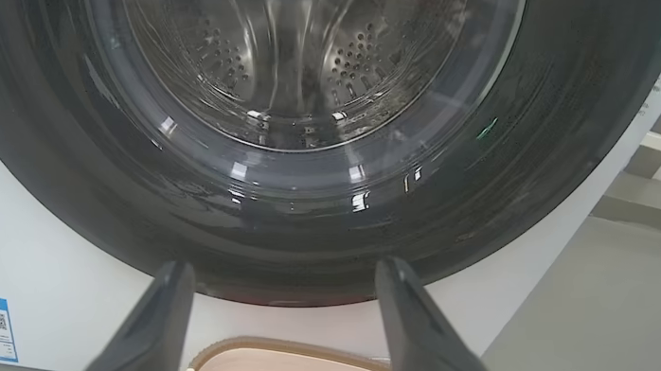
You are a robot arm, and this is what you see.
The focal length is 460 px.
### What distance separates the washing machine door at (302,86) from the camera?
16.3 in

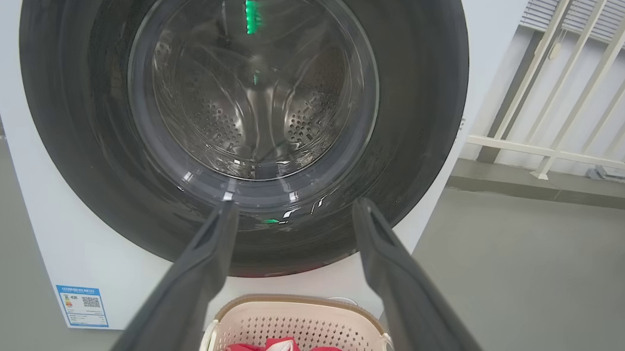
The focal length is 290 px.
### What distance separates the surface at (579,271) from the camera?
42.8 in

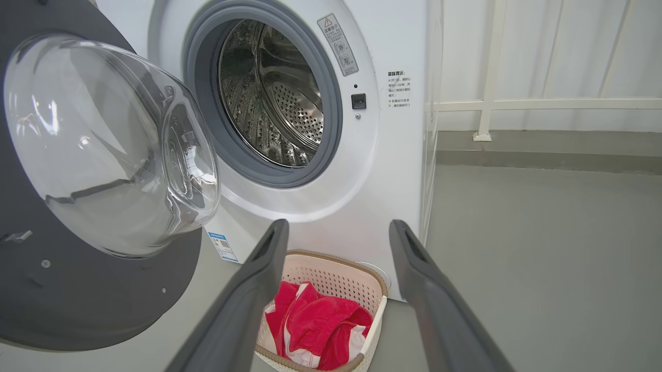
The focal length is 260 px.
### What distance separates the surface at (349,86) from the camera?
15.7 in

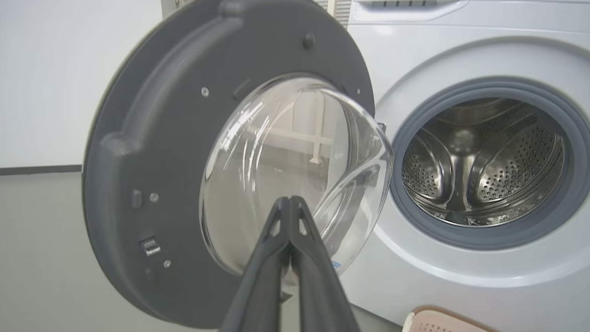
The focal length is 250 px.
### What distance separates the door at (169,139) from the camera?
8.3 in

